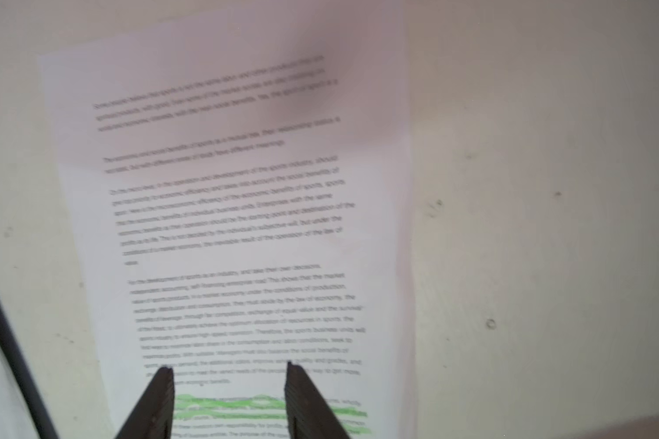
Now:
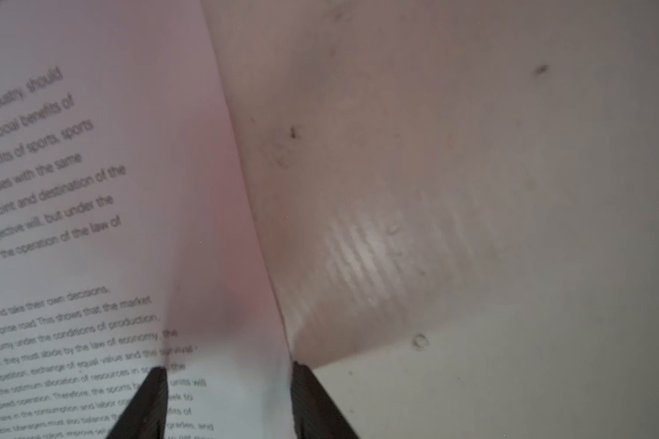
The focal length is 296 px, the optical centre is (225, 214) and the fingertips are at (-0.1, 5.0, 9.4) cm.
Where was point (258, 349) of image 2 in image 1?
[400, 314]
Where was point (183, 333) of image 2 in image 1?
[358, 298]
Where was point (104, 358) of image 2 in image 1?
[301, 309]
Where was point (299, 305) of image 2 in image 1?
[425, 292]
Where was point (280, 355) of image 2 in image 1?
[411, 321]
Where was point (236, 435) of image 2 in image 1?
[376, 371]
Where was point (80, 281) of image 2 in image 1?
[305, 259]
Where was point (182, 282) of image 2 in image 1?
[366, 267]
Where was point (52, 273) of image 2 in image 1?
[290, 252]
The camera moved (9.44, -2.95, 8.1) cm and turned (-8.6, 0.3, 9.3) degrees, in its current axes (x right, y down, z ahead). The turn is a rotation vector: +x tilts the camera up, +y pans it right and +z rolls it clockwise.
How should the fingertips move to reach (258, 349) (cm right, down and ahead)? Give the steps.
Match in image 1: (400, 314)
Lens distortion: small
Corrected for the turn = (400, 314) rotated by (8.6, -0.3, -9.3) degrees = (402, 239)
Disparity in x = 402 − 258 = 144 px
Pixels from centre = 402 − 225 = 177 px
Depth = (focal length × move right − pixels from centre × move ahead) ÷ disparity = (296 × 9.44 − 177 × 8.1) ÷ 144 = (2794.24 − 1433.7) ÷ 144 = 1360.54 ÷ 144 = 9.4 cm
Right of the camera ≈ 1.1 cm
Down from the camera ≈ 4.0 cm
Offset = (right, down, depth) − fingertips = (1.1, 4.0, 9.4) − (-0.1, 5.0, 9.4) = (1.2, -1.0, 0.0) cm
Between the fingers? yes
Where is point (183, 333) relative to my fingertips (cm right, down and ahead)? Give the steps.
Match in image 1: (358, 298)
Lens distortion: small
Corrected for the turn = (358, 298) rotated by (8.6, -0.3, -9.3) degrees = (361, 230)
Disparity in x = 361 − 183 = 178 px
Pixels from centre = 361 − 225 = 136 px
Depth = (focal length × move right − pixels from centre × move ahead) ÷ disparity = (296 × 9.44 − 136 × 8.1) ÷ 178 = (2794.24 − 1101.6) ÷ 178 = 1692.64 ÷ 178 = 9.5 cm
Right of the camera ≈ -1.3 cm
Down from the camera ≈ 3.6 cm
Offset = (right, down, depth) − fingertips = (-1.3, 3.6, 9.5) − (-0.1, 5.0, 9.4) = (-1.2, -1.4, 0.1) cm
Between the fingers? maybe
